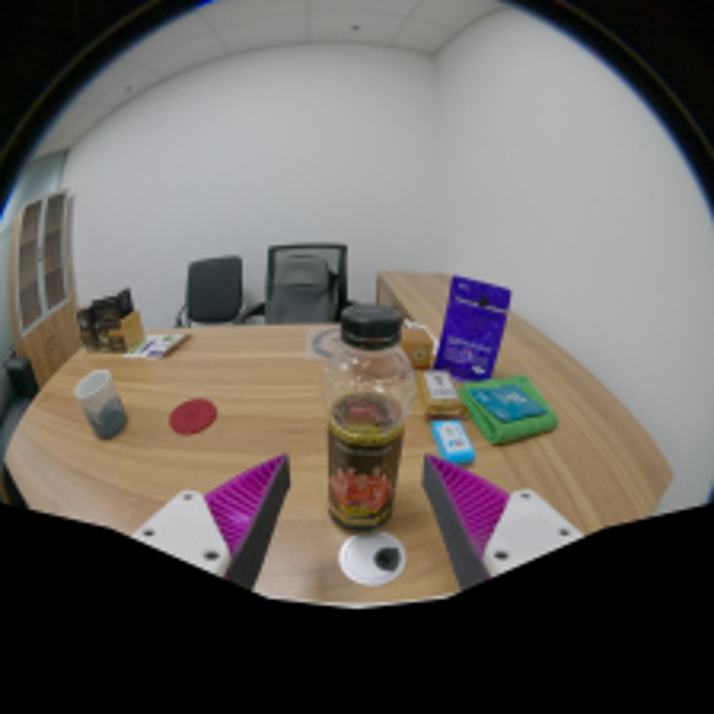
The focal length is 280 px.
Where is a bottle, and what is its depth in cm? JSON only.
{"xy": [368, 380], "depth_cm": 18.5}
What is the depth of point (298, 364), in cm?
57.1
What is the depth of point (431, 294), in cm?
111.4
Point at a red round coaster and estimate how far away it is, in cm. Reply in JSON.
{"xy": [196, 415], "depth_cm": 40.3}
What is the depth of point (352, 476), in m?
0.218
